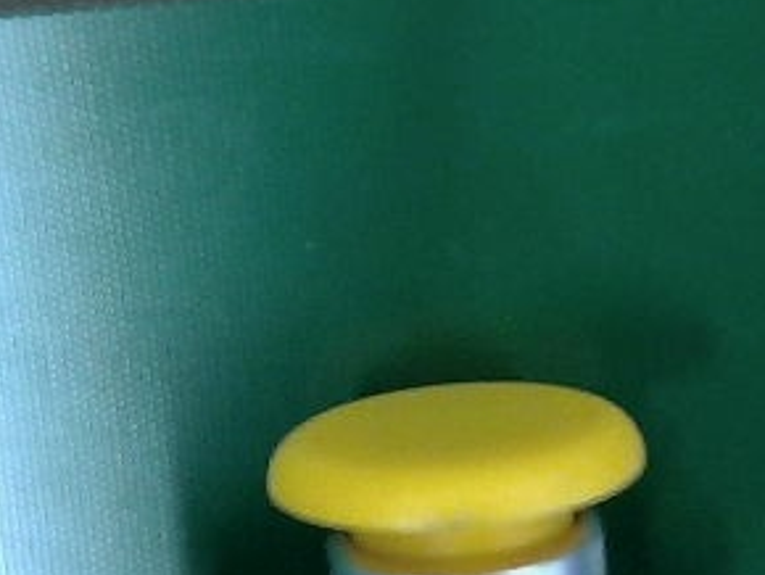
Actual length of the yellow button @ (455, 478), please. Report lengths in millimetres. The object referred to as the yellow button @ (455, 478) is roughly 40 millimetres long.
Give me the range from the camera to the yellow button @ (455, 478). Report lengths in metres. From the lens, the yellow button @ (455, 478) is about 0.126 metres away.
